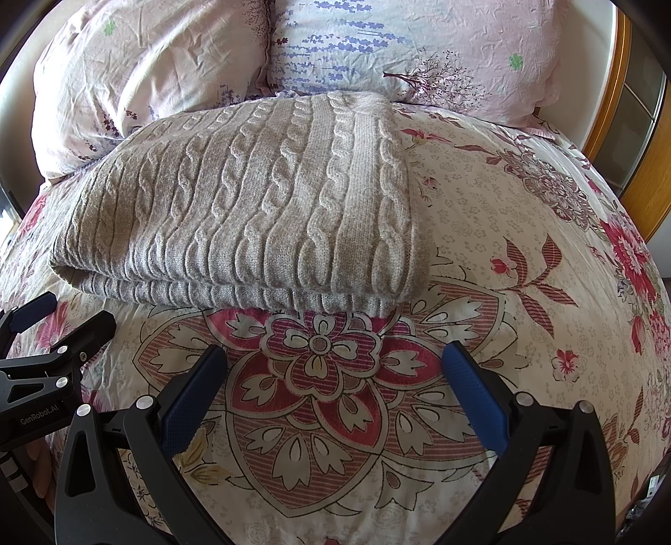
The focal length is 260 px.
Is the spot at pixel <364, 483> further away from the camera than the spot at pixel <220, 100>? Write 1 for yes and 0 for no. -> 0
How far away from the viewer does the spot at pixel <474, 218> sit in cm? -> Somewhere near 16.0 centimeters.
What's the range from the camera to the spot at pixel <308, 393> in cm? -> The depth is 10.2 centimeters.
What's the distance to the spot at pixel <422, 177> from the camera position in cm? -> Looks like 18.9 centimeters.
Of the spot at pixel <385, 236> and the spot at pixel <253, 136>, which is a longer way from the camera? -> The spot at pixel <253, 136> is more distant.
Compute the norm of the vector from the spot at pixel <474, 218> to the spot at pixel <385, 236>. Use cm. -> About 11.1 centimeters, straight-line.
